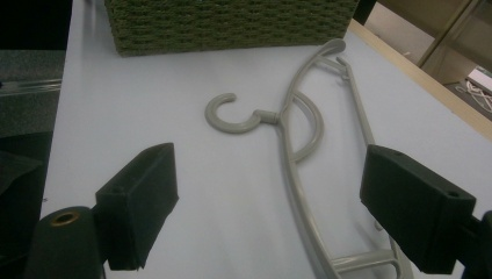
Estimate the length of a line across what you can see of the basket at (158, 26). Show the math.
True size ≈ 36.5 cm
Opposite edges: (111, 27), (346, 27)
Apparent size = 346 - 111 = 235 px
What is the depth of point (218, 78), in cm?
33.6
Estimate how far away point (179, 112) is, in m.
0.28
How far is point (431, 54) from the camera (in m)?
1.41
